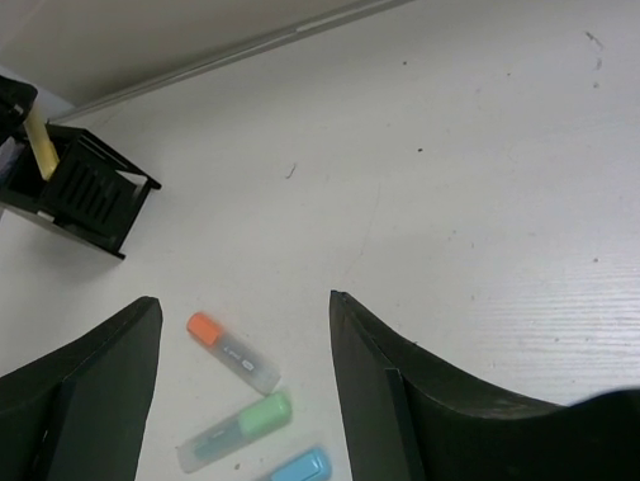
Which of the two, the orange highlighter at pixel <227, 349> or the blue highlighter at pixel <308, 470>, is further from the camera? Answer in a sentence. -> The orange highlighter is farther.
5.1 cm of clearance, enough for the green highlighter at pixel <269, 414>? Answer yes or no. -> yes
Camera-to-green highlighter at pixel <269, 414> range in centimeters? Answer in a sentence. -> The camera is 42.0 cm from the green highlighter at pixel <269, 414>.
